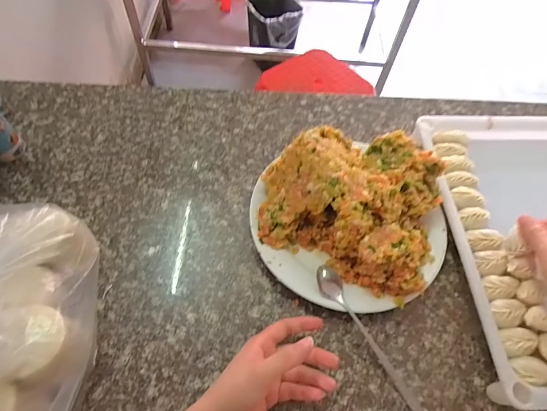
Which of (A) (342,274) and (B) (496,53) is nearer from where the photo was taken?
(A) (342,274)

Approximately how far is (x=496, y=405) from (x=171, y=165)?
0.50m

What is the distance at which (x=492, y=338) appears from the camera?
37.0 cm

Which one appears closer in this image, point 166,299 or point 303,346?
point 303,346

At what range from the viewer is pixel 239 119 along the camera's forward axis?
0.57m

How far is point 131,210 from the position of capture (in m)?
0.47

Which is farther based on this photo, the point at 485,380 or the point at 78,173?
the point at 78,173

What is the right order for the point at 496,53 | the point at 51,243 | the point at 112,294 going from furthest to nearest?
1. the point at 496,53
2. the point at 112,294
3. the point at 51,243

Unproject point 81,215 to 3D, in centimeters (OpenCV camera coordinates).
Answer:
(-26.4, 1.5, 45.5)

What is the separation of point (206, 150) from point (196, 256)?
6.95 inches

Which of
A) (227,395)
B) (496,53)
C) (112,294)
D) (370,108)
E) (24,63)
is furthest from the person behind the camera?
(496,53)

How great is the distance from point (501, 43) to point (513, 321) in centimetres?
250.5

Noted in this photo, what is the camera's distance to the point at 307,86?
104.6cm

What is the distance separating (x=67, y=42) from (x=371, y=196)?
1.16 meters

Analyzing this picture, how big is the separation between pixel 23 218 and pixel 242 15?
2021mm

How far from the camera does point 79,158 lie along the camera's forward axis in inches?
20.01

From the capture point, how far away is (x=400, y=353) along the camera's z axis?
39.5 cm

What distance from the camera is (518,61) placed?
2.19m

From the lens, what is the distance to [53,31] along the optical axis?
101.1 centimetres

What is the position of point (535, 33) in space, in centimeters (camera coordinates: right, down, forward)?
(158.8, -103.9, 222.6)

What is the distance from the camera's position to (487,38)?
233.3 centimetres

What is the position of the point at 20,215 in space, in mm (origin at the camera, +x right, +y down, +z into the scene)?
(-283, 12, 367)

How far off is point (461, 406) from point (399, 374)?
0.222ft
